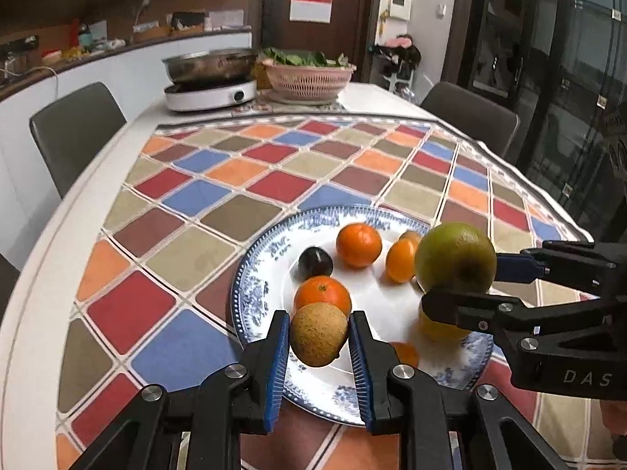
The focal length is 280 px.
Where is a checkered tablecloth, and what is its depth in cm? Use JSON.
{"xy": [212, 193], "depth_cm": 32.7}
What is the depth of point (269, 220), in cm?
29.5
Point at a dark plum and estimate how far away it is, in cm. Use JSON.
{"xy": [316, 261], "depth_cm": 22.4}
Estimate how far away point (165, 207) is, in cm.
30.1
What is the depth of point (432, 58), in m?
1.587
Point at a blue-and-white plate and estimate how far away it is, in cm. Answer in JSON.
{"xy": [258, 284], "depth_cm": 21.7}
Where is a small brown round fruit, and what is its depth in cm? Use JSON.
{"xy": [318, 334], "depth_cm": 10.3}
